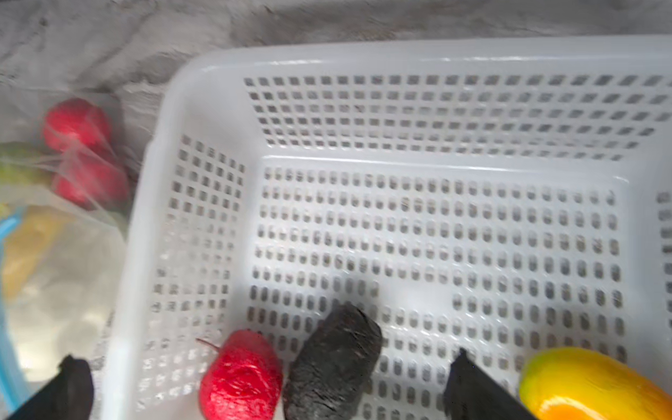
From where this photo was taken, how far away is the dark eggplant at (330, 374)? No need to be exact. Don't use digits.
twenty-four centimetres

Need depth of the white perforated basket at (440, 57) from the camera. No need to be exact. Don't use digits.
twenty centimetres

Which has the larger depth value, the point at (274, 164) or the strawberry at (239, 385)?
the point at (274, 164)

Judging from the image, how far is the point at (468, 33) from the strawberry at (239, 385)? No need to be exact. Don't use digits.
thirty-one centimetres

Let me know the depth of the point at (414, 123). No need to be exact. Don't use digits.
twenty-five centimetres

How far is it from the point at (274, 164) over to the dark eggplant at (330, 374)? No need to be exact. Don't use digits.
sixteen centimetres

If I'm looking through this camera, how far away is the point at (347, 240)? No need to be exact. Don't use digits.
thirty centimetres

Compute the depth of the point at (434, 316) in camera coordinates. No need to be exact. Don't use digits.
twenty-eight centimetres

